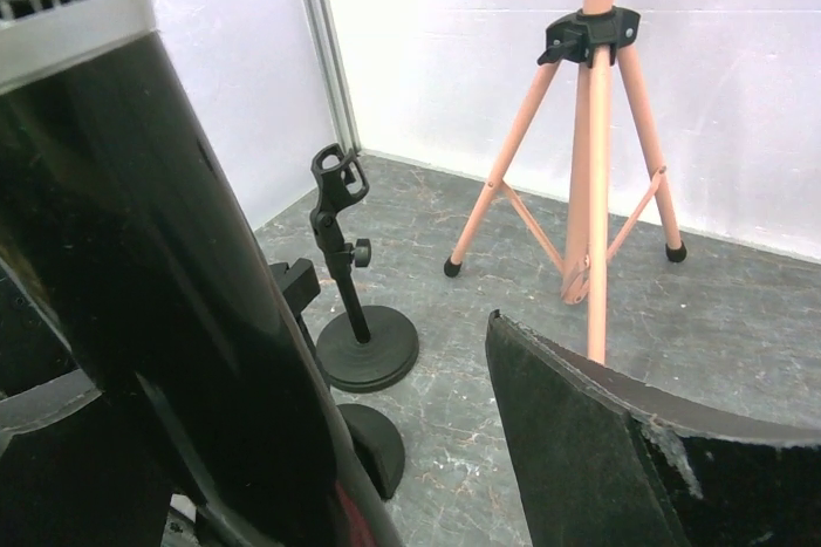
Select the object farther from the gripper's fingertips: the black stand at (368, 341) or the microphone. black stand
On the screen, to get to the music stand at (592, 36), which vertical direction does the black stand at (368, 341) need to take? up
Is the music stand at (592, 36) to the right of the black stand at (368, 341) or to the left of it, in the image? right
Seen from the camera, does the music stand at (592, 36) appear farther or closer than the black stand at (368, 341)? closer
